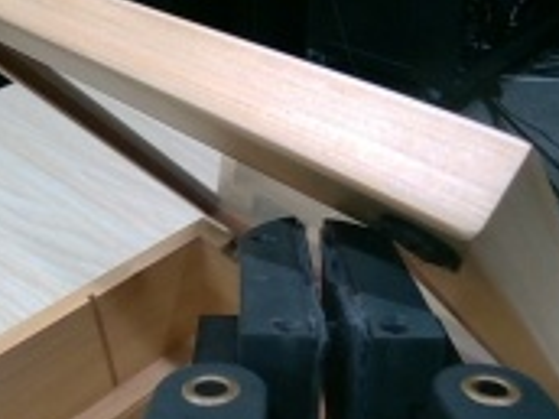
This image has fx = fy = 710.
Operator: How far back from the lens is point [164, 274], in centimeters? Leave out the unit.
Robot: 35.7
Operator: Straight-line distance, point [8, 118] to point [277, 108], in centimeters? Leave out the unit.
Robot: 62.4
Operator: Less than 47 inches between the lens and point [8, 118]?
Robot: Yep.
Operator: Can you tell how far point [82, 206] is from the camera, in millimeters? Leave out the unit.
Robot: 532
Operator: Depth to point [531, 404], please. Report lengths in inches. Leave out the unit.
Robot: 2.7
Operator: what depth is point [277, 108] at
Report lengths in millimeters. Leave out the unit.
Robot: 95
